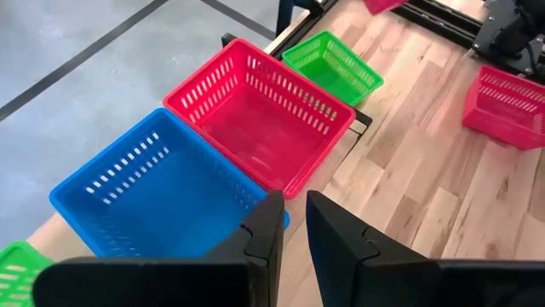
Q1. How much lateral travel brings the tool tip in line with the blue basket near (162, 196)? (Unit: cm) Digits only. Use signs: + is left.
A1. 12.0

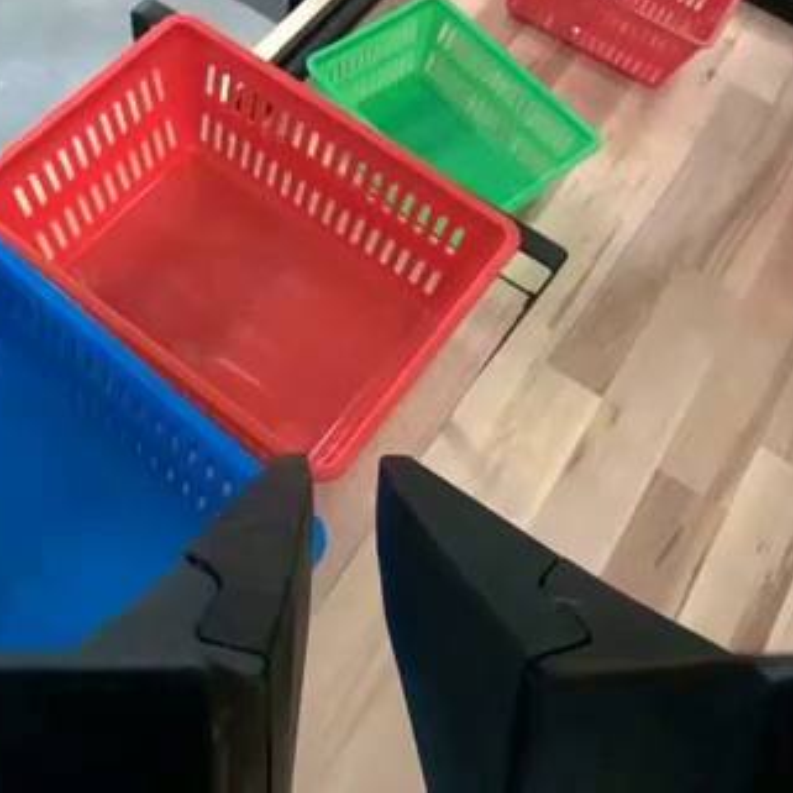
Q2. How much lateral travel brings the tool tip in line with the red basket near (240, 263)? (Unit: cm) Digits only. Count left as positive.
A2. 2.8

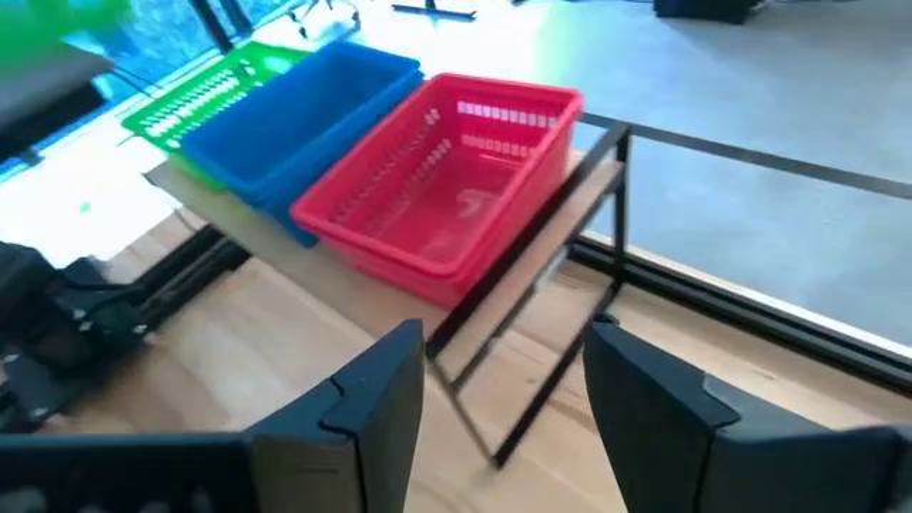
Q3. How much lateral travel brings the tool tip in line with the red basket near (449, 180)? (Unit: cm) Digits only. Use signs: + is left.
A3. 2.2

